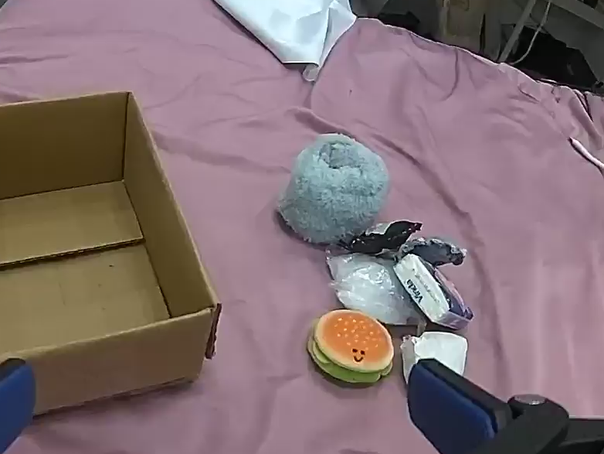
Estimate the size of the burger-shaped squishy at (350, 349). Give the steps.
Actual span ≈ 5.4 cm
Opposite edges: (350, 309), (350, 386)
Span in the image = 386 − 309 = 77 px
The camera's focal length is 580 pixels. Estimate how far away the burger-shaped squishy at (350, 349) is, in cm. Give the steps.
Depth = focal length × actual span / span in the image = 580 × 5.4 / 77 = 40.7 cm
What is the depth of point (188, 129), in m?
0.540
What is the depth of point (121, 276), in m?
0.424
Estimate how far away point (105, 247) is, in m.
0.435
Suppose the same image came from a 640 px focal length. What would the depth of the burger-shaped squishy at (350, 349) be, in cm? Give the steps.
Depth = focal length × actual span / span in the image = 640 × 5.4 / 77 = 44.9 cm
